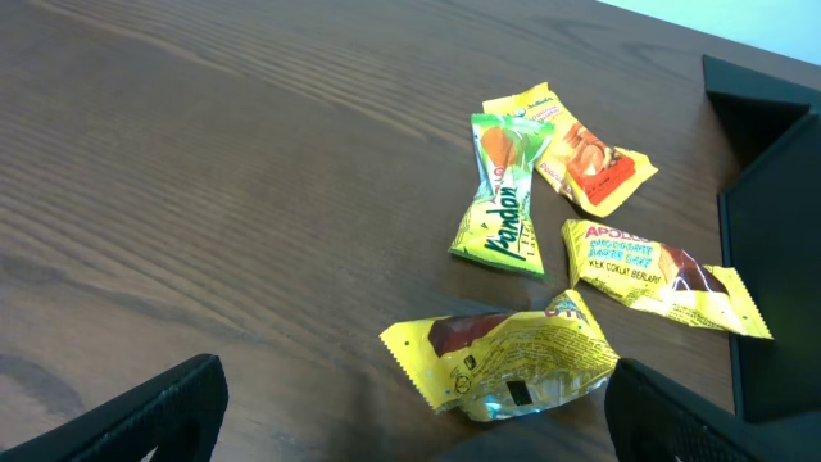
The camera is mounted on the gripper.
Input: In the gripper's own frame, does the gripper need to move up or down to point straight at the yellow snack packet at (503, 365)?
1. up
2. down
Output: 2.
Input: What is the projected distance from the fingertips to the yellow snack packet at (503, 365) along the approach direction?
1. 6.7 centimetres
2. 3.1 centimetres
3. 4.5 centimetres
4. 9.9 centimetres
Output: 1.
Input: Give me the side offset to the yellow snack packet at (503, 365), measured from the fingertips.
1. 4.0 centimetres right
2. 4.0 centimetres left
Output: 1.
